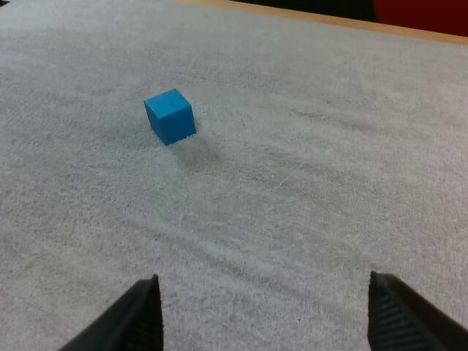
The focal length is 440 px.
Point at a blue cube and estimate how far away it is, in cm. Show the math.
Position in the image: (170, 115)
Edge pixels: (162, 93), (180, 140)
Span in the image = √((180 − 162)² + (140 − 93)²) = 50 px
Physical span ≈ 5.5 cm
Depth = focal length × physical span ÷ span in the image = 440 × 5.5 ÷ 50 = 48.4 cm
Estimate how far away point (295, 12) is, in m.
0.715
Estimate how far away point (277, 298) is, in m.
0.355
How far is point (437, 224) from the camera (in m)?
0.399
